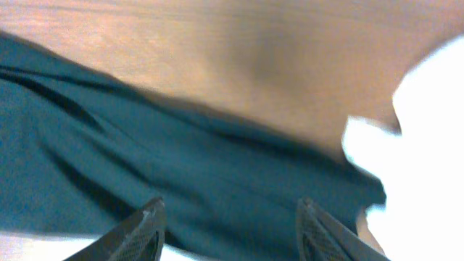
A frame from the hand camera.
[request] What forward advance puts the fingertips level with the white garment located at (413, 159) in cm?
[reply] 12.5 cm.
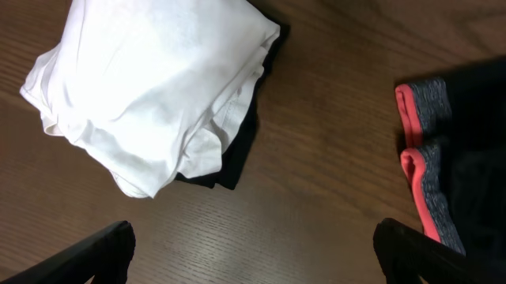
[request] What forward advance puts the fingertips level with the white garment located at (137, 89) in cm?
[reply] 14.7 cm.
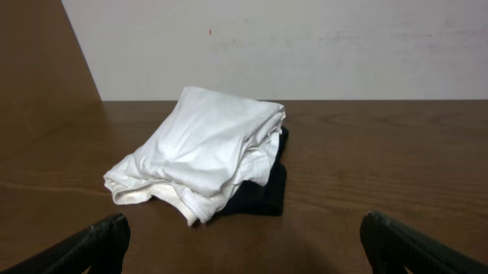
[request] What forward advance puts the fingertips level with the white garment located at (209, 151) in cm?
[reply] 19.4 cm.
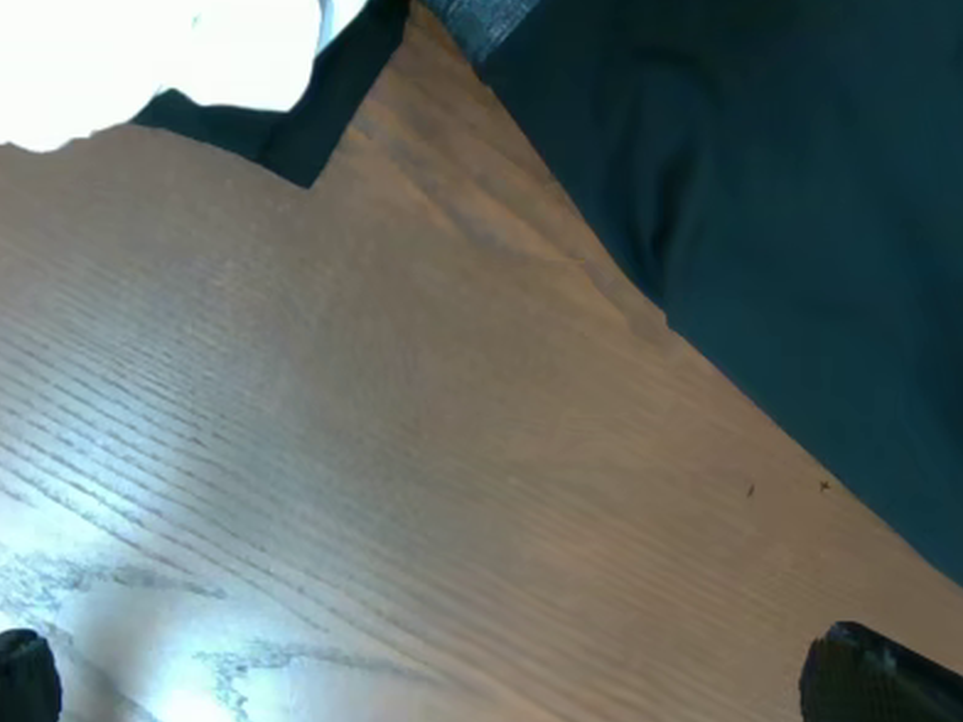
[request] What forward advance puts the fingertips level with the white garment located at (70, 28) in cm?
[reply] 20.2 cm.
